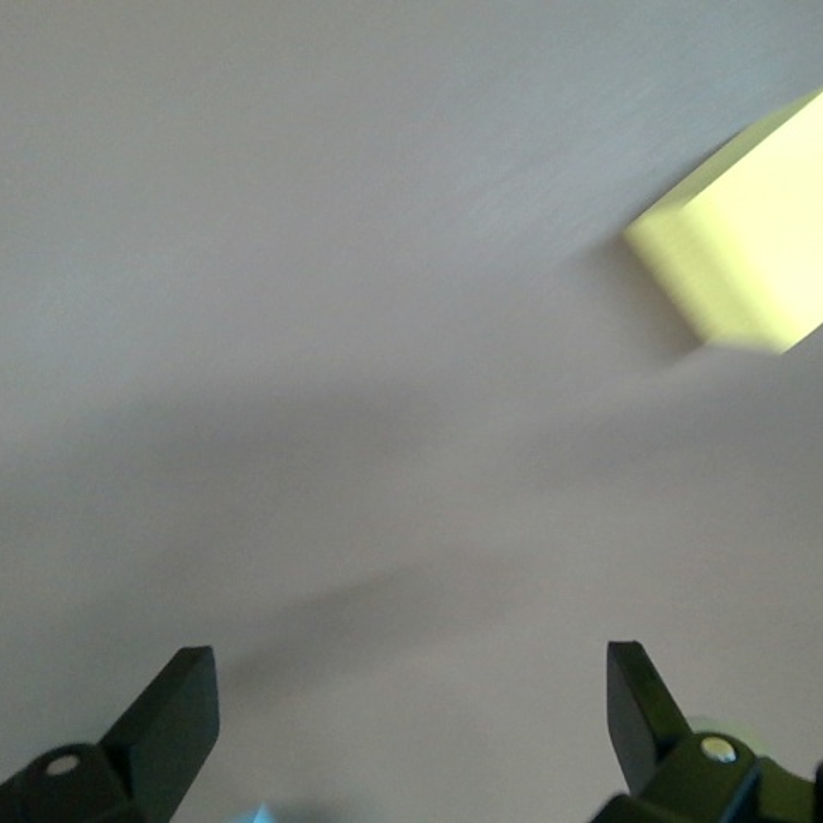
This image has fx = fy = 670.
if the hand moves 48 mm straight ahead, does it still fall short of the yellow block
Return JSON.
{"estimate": true}
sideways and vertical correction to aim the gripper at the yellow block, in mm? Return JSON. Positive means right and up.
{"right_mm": 128, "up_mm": 123}
